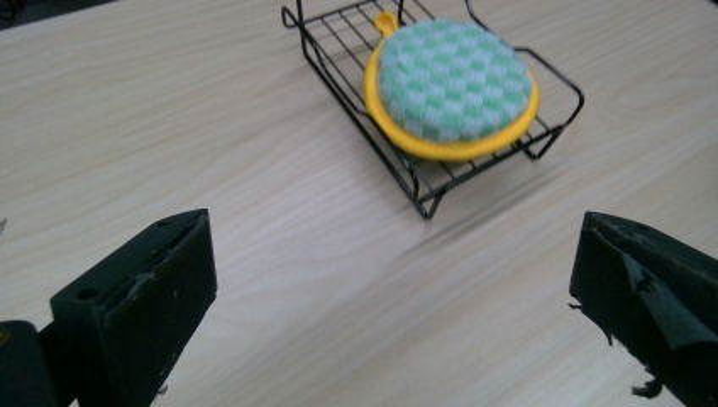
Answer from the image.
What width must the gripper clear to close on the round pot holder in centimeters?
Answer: 12 cm
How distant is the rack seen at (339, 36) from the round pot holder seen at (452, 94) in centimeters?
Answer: 17 cm
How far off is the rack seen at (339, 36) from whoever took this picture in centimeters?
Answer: 35 cm
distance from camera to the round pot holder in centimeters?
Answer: 23 cm
